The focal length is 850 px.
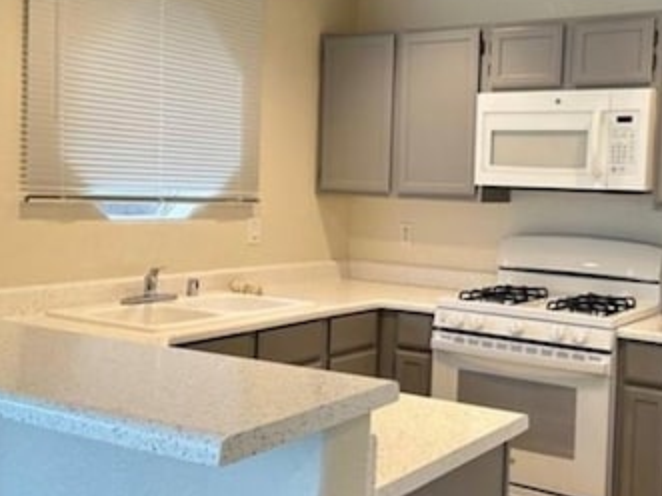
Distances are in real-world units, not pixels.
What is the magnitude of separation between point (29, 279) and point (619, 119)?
2.23 m

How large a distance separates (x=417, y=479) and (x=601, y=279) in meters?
2.47

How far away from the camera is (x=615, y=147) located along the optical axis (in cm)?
323

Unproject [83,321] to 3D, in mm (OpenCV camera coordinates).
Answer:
(-809, 236, 2960)

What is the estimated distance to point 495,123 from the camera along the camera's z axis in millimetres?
3560

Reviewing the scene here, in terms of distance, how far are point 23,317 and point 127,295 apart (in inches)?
18.0

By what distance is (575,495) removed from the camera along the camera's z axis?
313 centimetres

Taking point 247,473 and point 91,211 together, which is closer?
point 247,473

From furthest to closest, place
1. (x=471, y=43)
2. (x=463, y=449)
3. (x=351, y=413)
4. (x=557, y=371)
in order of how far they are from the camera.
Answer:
(x=471, y=43), (x=557, y=371), (x=463, y=449), (x=351, y=413)

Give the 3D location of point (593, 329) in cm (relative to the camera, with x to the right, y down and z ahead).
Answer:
(95, 29, 303)

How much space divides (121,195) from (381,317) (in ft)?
3.83

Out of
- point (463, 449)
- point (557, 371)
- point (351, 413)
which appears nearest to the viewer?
point (351, 413)

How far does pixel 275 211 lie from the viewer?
404 cm

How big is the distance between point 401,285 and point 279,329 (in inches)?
47.3

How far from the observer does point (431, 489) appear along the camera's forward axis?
144 cm

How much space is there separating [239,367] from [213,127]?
258cm

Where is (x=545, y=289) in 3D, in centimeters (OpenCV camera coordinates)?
(94, 18, 370)

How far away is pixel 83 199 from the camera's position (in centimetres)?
320

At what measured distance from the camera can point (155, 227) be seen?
11.5ft

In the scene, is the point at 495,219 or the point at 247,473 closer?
the point at 247,473

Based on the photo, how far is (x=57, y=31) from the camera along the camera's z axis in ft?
9.92

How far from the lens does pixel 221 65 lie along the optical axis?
367 centimetres

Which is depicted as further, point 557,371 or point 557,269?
point 557,269
